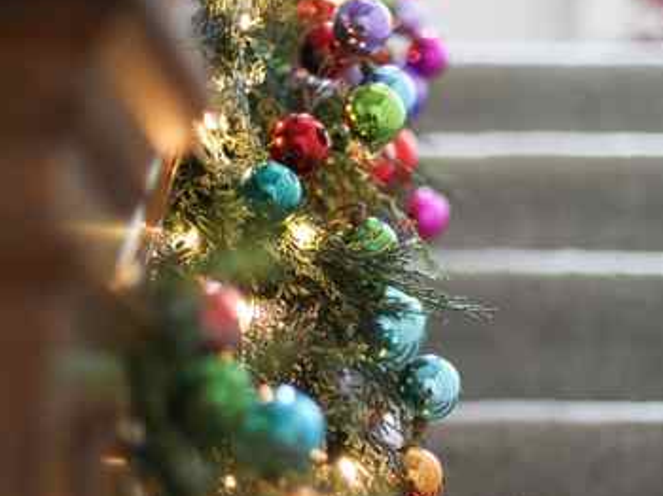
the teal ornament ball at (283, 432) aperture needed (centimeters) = 4.0
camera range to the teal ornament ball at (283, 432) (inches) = 47.6
